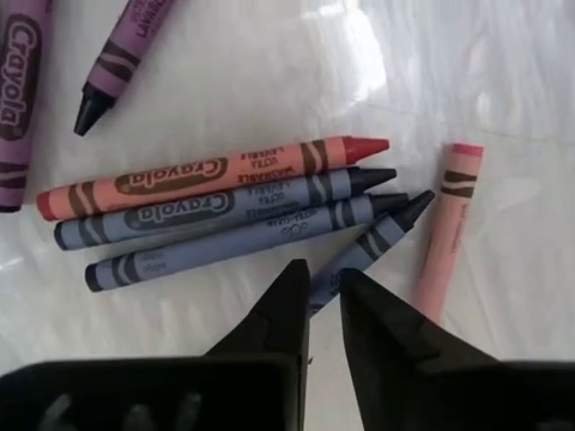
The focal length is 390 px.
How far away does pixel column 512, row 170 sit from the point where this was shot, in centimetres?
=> Somewhere near 13.0 cm.
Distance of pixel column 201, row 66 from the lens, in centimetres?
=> Approximately 11.7 cm.
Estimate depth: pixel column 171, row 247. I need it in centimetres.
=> Depth: 11.2 cm.
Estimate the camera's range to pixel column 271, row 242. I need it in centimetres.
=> It's about 11.3 cm away.
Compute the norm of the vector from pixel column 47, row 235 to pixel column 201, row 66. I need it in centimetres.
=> That's roughly 7.0 cm.
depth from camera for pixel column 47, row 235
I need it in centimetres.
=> Around 11.9 cm.
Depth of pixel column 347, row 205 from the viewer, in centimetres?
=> Close to 11.5 cm.
